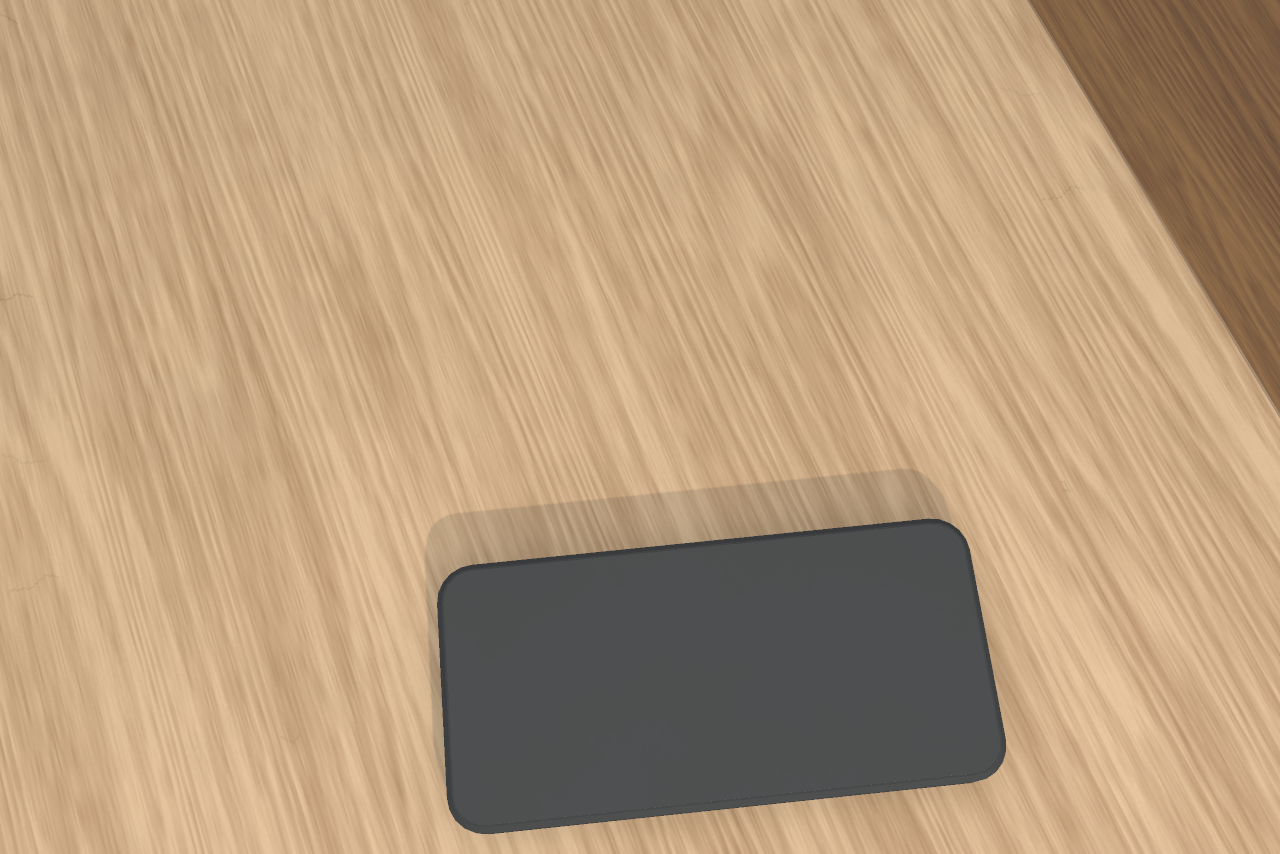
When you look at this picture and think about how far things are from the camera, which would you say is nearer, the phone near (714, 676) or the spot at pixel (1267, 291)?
That would be the phone near (714, 676).

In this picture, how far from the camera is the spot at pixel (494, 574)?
I'd estimate 34.4 centimetres.

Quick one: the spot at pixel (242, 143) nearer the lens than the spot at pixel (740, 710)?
no

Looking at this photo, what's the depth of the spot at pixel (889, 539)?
It's 34.6 centimetres away.

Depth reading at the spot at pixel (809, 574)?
Close to 34.3 centimetres.

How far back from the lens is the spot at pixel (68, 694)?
Close to 34.3 centimetres.

